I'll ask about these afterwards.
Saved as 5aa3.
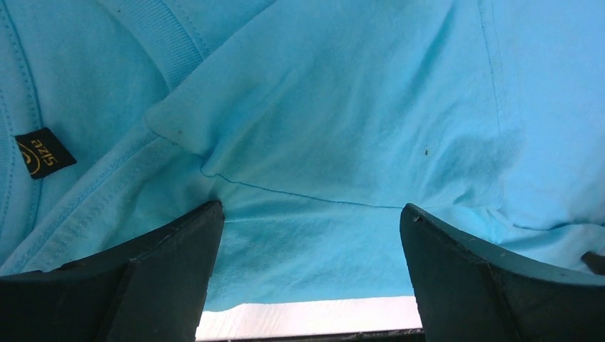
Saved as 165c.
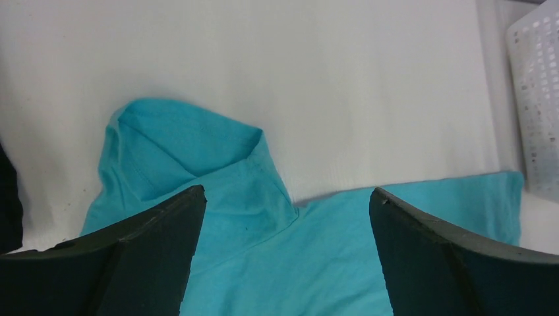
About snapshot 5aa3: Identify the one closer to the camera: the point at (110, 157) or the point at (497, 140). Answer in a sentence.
Of the point at (110, 157) and the point at (497, 140), the shallower in depth is the point at (110, 157).

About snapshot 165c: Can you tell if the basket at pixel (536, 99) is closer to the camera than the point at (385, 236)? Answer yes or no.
no

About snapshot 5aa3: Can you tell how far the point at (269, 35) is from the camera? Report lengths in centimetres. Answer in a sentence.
The point at (269, 35) sits 12.8 centimetres from the camera.

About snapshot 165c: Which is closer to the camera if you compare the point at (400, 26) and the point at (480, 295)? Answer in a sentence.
In the comparison between the point at (400, 26) and the point at (480, 295), the closer to the camera is the point at (480, 295).

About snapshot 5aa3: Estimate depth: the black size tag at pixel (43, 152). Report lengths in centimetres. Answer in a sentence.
The depth at the black size tag at pixel (43, 152) is 11.3 centimetres.

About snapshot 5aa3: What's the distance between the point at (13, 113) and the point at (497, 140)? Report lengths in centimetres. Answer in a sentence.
Measured in 3D, the distance from the point at (13, 113) to the point at (497, 140) is 25.4 centimetres.

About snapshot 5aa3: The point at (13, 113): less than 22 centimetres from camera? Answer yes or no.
yes

